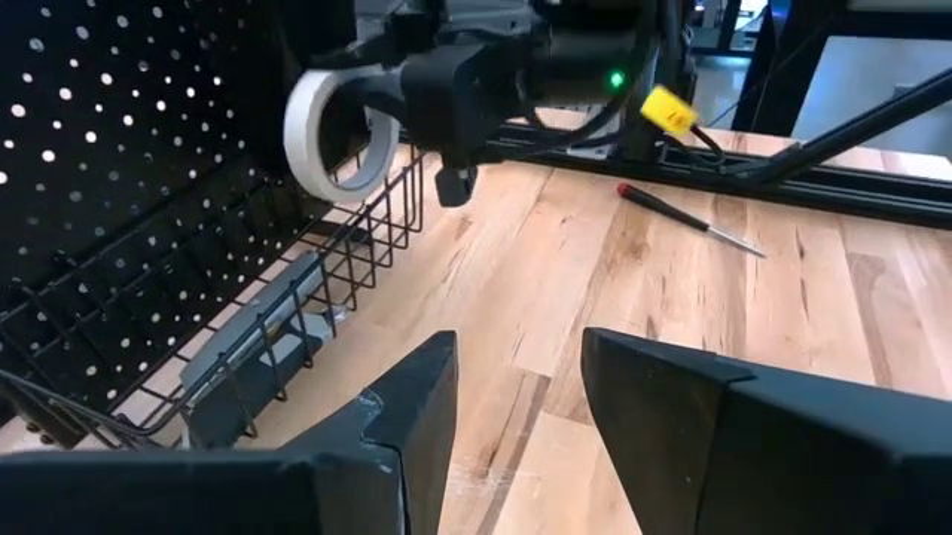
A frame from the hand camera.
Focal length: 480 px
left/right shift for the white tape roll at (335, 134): left by 11 centimeters
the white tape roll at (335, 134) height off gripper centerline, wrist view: up by 3 centimeters
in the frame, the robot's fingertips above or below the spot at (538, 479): above
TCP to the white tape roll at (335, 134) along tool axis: 26 centimeters
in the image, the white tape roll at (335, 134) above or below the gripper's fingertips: above
